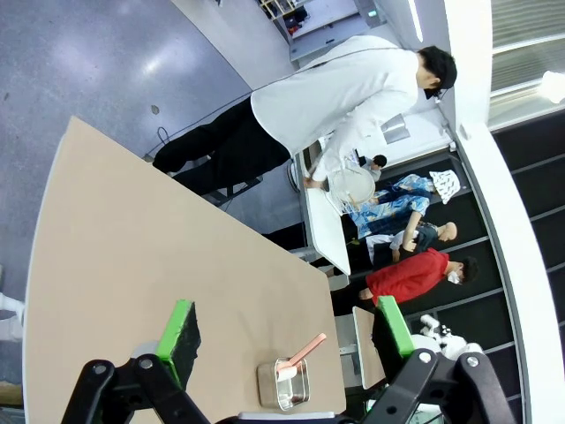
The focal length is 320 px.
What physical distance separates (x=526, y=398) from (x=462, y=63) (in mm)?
4206

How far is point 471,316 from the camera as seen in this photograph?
369.7 cm

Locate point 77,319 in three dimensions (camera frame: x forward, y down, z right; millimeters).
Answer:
(346, 134, -268)

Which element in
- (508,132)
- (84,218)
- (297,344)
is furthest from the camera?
(508,132)

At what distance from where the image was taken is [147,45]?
1.829m

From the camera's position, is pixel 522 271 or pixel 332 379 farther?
pixel 522 271

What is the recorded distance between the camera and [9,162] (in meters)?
0.872

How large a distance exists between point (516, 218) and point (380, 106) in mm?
3787

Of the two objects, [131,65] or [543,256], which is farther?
[543,256]

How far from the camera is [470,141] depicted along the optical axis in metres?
4.131

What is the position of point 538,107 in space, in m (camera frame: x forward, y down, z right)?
(3.455, -1.627, 3.822)

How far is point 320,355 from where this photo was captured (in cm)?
104.1

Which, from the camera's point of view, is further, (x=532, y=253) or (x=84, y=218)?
(x=532, y=253)

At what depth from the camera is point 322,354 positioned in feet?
3.495

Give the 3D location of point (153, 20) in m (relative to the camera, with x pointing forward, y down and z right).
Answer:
(1.939, -1.456, -0.954)

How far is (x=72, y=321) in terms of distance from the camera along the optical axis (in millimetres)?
338

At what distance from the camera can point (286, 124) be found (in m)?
1.170

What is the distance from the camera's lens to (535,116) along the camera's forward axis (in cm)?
356.0

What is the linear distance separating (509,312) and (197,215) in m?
4.434

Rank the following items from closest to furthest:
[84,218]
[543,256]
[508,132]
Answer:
[84,218] < [543,256] < [508,132]

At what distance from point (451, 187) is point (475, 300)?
261.2cm

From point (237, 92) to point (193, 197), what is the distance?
8.638ft

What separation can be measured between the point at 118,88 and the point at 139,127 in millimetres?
256
